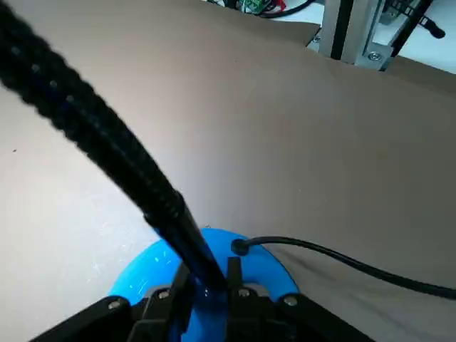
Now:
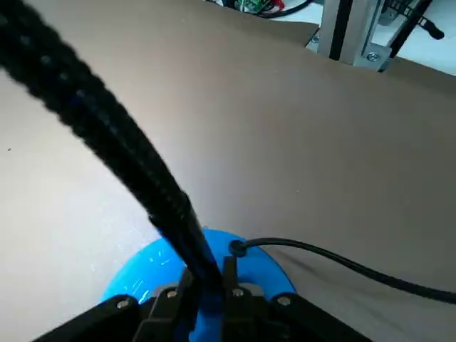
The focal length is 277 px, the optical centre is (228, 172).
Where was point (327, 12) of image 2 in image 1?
[328, 12]
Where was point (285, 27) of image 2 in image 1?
[286, 27]
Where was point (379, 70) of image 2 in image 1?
[380, 70]
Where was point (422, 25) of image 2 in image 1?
[423, 24]
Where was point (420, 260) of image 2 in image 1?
[423, 258]
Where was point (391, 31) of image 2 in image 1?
[392, 31]
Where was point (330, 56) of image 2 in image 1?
[332, 56]
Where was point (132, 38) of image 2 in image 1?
[133, 39]
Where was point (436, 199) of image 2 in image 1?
[438, 197]
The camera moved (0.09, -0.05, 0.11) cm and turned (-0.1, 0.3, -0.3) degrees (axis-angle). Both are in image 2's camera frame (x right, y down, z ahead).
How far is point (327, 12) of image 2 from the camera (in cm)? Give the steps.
Same point in image 1: (328, 12)
Lens distortion: small
Corrected for the turn = (328, 12) rotated by (0.1, -0.3, 0.3) degrees = (327, 12)
Disparity in x = 327 − 327 = 0 px, too small to triangulate
Depth by eye ≈ 23.5 cm
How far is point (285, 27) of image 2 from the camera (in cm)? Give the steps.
Same point in image 1: (286, 27)
Lens distortion: small
Corrected for the turn = (286, 27) rotated by (0.1, -0.3, 0.3) degrees = (285, 27)
Disparity in x = 285 − 285 = 0 px, too small to triangulate
Depth by eye ≈ 30.8 cm
